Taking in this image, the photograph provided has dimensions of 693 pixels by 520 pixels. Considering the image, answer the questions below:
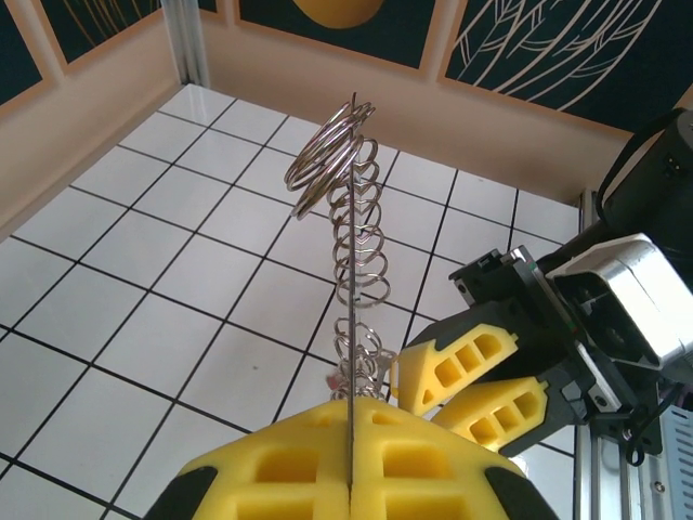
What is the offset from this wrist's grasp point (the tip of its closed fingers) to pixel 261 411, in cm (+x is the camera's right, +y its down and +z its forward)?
(-8.6, 11.7, 34.0)

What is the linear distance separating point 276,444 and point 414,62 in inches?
27.08

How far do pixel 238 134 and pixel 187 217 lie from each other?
190 mm

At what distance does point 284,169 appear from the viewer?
2.146ft

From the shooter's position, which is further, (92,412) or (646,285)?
(92,412)

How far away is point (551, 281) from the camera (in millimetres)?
207

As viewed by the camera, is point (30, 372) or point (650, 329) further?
point (30, 372)

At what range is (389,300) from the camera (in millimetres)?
531

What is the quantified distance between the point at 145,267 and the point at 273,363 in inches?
8.03

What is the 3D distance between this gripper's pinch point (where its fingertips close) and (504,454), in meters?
0.135

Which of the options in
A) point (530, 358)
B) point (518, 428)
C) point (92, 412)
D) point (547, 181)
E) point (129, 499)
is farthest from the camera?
point (547, 181)

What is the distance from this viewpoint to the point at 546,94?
622 millimetres

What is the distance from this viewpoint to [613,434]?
0.448 meters

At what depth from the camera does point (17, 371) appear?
0.430m

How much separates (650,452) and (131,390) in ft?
1.761

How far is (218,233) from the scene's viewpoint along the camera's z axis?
56.6 centimetres

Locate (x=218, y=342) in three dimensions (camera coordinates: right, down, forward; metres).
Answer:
(-0.139, 0.089, 0.472)

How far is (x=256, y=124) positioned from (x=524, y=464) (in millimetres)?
616

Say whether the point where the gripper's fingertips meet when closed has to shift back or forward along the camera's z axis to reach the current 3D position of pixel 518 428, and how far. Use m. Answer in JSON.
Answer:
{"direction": "forward", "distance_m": 0.101}

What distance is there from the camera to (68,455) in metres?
0.390

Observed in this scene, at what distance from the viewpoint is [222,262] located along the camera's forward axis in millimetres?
538

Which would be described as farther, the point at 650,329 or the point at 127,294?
the point at 127,294

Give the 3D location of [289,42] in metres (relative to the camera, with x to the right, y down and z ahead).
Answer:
(-0.091, -0.365, 0.707)

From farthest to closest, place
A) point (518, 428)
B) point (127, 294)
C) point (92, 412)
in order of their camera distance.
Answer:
point (127, 294)
point (92, 412)
point (518, 428)

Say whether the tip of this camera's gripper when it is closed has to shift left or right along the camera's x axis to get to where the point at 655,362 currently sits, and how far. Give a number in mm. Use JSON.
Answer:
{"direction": "right", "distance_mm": 110}

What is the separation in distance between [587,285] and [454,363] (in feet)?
0.219

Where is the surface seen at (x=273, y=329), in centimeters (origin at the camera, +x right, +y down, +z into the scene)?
(-8.1, 7.7, 49.0)
